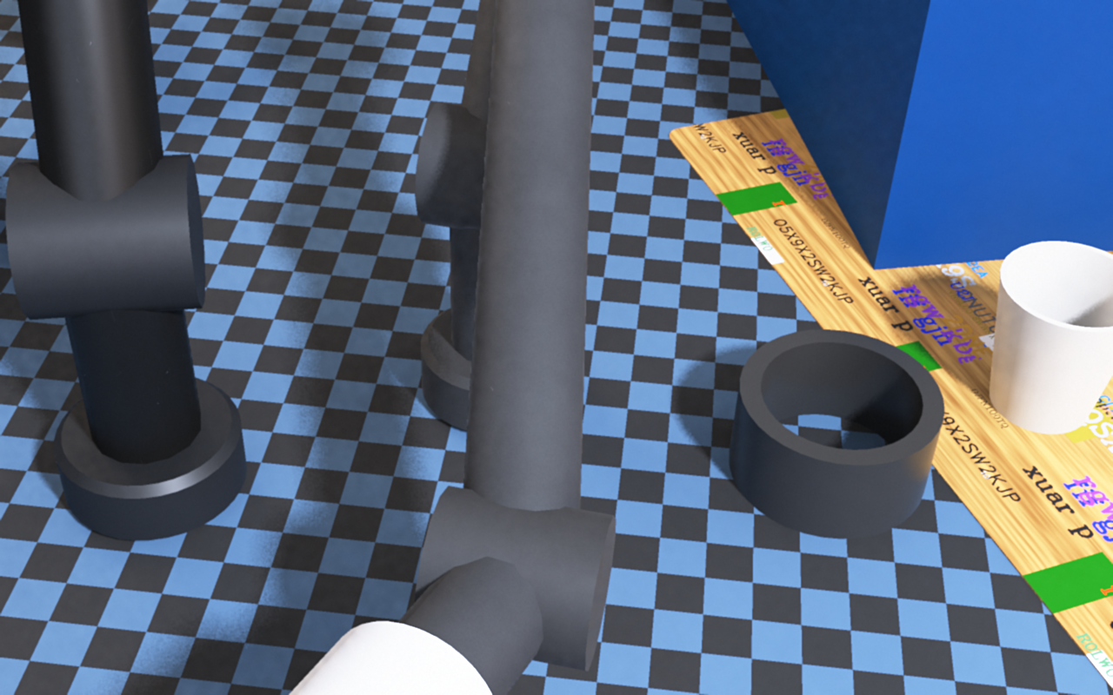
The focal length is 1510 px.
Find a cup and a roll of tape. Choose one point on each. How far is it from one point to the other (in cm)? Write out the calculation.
Cup: pixel (1043, 351), depth ≈ 72.6 cm
Roll of tape: pixel (824, 474), depth ≈ 68.2 cm
Difference across the image ≈ 12.6 cm
Depth difference = 72.6 − 68.2 = 4.4 cm
Total distance = √(difference across the image² + depth difference²) = √(12.6² + 4.4²) = 13.3 cm
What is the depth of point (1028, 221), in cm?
86.3
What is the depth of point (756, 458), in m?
0.704
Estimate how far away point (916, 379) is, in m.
0.722
